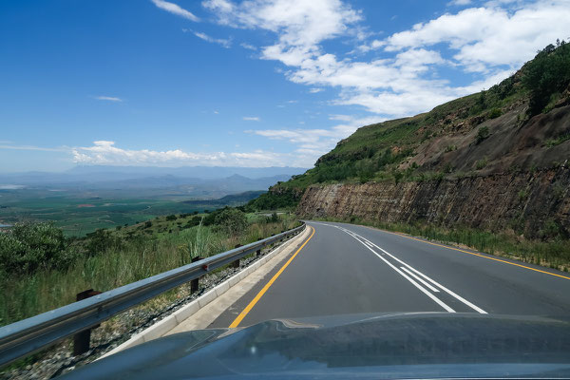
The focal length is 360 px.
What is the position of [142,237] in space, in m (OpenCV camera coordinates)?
(-4.86, 1.60, 12.22)

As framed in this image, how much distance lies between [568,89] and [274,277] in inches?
1121

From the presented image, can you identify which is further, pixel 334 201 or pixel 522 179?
pixel 334 201

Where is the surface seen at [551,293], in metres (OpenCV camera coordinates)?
(5.72, 2.21, 7.72)

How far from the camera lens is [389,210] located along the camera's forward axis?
46.5m

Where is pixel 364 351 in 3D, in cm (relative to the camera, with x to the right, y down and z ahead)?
(63, 127, 284)

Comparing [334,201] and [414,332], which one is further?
[334,201]

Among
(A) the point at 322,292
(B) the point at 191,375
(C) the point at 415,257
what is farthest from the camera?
(C) the point at 415,257

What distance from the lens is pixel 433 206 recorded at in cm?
3391

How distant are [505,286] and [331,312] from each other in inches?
191

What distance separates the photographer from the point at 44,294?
17.6 ft

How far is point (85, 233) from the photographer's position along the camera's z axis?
32.8ft

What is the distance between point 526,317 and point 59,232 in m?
11.2

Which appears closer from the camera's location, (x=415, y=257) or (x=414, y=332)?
(x=414, y=332)

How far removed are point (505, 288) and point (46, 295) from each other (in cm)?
903

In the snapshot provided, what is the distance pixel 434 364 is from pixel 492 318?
211 centimetres

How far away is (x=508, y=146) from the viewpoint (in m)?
28.9

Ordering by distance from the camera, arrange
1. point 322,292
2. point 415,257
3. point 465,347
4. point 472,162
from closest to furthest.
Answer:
point 465,347 → point 322,292 → point 415,257 → point 472,162

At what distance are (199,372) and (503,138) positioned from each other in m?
35.9

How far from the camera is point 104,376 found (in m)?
2.58

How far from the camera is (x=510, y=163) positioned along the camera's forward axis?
2548 centimetres

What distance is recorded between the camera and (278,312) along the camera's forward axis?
6.27 metres

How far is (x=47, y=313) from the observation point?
3471 mm
